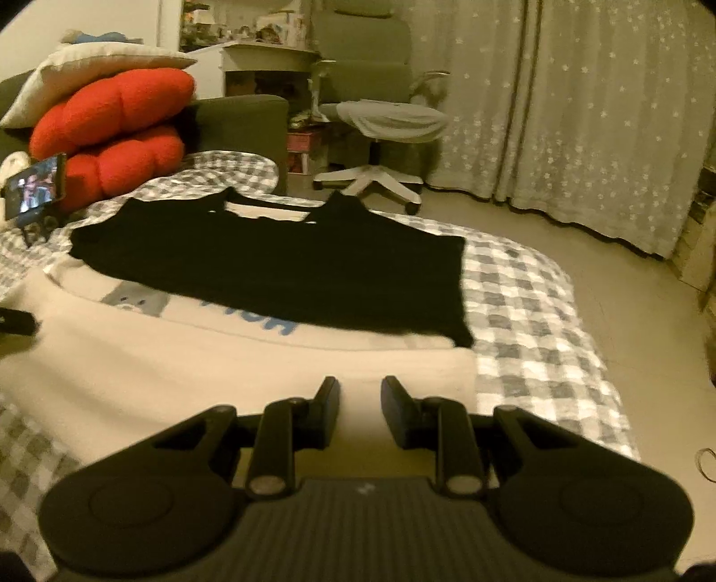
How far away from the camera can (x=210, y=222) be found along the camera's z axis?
0.32 metres

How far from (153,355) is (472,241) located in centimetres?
31.5

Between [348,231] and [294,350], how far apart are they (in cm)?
15.5

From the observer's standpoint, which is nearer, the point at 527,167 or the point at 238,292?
the point at 238,292

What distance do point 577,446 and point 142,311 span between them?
274 mm

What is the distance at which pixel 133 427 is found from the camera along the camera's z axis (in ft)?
0.48

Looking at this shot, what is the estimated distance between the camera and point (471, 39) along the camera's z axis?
48.81 inches

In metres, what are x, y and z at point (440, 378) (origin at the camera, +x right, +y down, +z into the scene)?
(0.039, 0.037, 0.169)

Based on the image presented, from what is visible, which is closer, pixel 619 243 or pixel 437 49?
pixel 437 49

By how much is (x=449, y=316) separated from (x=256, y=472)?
0.569 ft

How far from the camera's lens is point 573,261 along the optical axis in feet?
4.24

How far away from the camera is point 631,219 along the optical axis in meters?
1.40

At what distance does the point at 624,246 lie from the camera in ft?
5.22

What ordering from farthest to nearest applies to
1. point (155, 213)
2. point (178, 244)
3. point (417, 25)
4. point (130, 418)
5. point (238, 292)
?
point (417, 25) > point (155, 213) > point (178, 244) > point (238, 292) > point (130, 418)

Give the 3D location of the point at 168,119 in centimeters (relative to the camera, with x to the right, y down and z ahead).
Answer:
(-41.6, -39.9, 52.9)

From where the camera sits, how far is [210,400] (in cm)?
16.5

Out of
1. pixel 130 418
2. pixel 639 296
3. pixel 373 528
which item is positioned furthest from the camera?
pixel 639 296

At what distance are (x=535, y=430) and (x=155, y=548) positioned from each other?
86 mm

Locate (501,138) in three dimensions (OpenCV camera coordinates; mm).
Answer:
(712, -892, 1485)

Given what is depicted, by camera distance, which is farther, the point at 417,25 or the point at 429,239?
the point at 417,25

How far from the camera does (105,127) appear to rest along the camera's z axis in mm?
387

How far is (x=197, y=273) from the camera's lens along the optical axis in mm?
251

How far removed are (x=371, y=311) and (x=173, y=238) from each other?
22.0 cm
